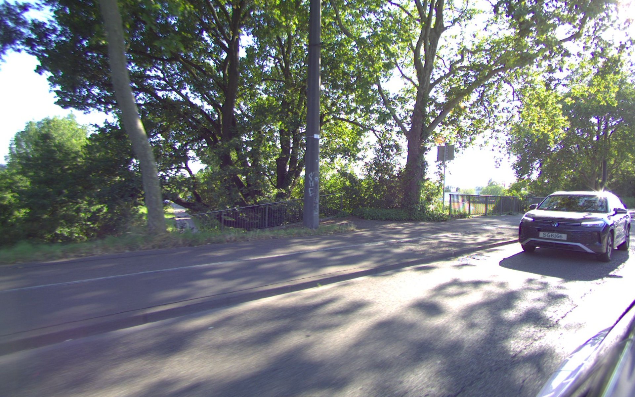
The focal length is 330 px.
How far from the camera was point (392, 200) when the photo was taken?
54.7ft

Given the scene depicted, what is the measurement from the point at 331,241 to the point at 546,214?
537 cm

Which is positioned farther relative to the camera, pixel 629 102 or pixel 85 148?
pixel 629 102

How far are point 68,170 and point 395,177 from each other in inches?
634

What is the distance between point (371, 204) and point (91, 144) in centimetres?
1350

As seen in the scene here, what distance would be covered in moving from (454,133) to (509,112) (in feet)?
12.2

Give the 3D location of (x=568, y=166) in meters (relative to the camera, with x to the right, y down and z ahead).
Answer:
(27.60, -2.91, 35.55)

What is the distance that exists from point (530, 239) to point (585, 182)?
1682 inches

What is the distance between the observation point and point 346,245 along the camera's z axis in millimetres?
7947

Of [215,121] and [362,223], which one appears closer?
[362,223]

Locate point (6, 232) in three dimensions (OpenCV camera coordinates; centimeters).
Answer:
(-963, 114, 1032)

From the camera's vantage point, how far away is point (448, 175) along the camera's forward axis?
18692 mm

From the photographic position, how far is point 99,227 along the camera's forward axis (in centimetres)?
1153

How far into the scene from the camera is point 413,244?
27.6 ft

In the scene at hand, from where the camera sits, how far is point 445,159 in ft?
61.2

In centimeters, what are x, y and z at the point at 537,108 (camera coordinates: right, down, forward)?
(1276, -471, 1863)

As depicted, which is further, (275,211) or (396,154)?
(396,154)

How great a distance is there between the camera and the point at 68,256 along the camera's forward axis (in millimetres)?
5774

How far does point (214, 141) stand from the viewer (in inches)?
663

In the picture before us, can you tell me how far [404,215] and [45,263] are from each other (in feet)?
40.5

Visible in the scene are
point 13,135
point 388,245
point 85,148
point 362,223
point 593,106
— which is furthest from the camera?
point 13,135

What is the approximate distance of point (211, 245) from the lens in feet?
23.6

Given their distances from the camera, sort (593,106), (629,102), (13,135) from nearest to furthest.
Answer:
(629,102), (593,106), (13,135)
